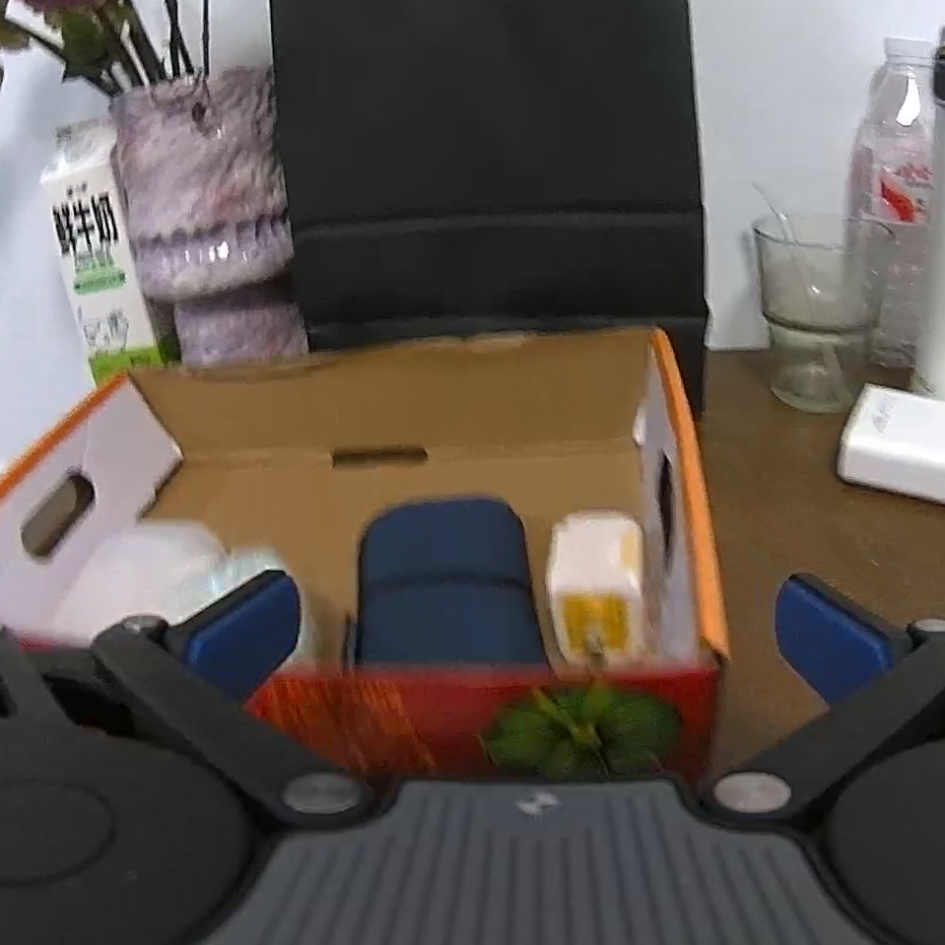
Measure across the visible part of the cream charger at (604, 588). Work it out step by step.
Actual size: about 3.5 cm
Opposite edges: (546, 592), (643, 587)
Apparent size = sqrt((643 - 546)^2 + (592 - 587)^2) = 97 px
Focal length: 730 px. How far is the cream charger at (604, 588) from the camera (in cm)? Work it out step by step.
Distance = focal length * actual size / apparent size = 730 * 3.5 / 97 = 26.3 cm
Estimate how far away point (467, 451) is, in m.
0.42
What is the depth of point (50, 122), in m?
0.55
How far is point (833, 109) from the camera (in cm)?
45.7
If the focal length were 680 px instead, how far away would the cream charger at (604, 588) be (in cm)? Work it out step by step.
Distance = focal length * actual size / apparent size = 680 * 3.5 / 97 = 24.5 cm
